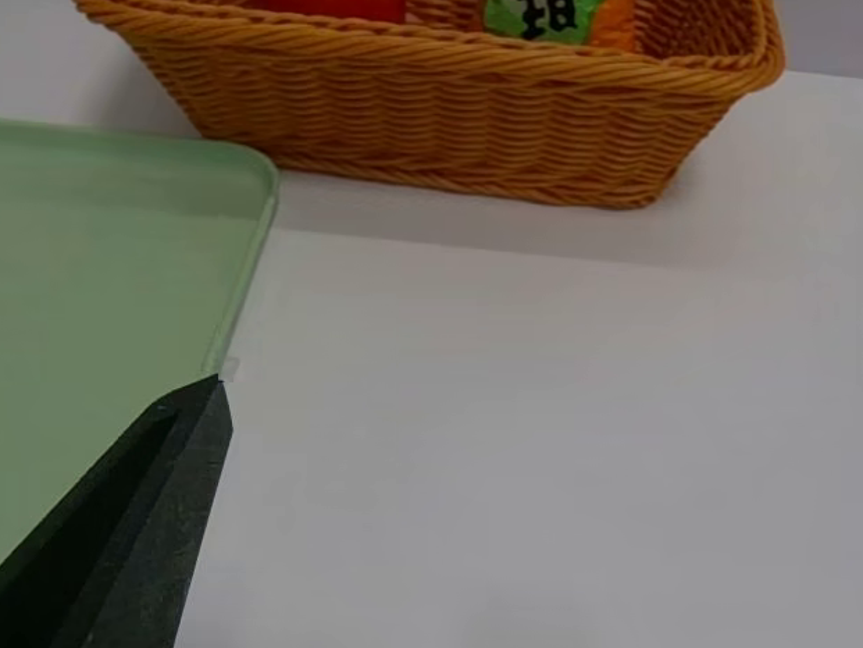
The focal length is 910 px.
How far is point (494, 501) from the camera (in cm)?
31.4
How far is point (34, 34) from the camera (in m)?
0.51
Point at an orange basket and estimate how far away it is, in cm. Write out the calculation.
Location: (432, 106)
Endpoints: (153, 73), (780, 73)
Span in the image = 780 - 153 = 627 px
Actual span ≈ 26.4 cm
Depth = focal length · actual span / span in the image = 910 · 26.4 / 627 = 38.3 cm
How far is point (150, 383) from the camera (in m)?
0.33
